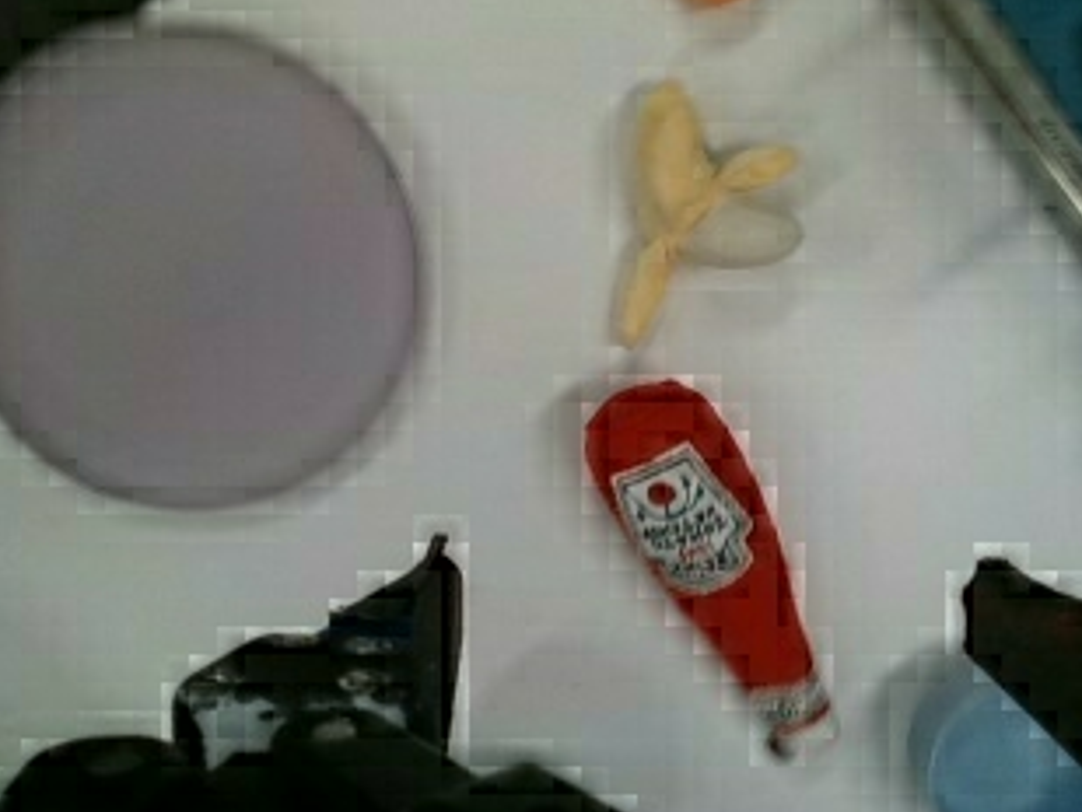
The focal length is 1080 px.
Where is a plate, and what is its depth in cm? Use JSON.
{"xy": [180, 260], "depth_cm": 52.6}
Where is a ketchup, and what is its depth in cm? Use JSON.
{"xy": [702, 540], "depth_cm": 52.8}
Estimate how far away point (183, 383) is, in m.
0.526
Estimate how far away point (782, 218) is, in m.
0.553
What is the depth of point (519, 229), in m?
0.545
